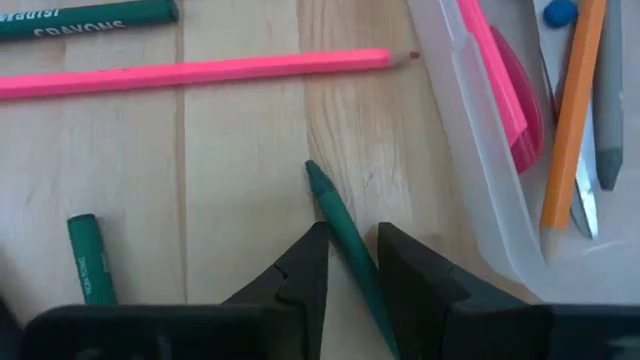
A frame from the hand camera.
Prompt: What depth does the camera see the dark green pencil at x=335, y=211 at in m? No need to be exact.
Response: 0.10

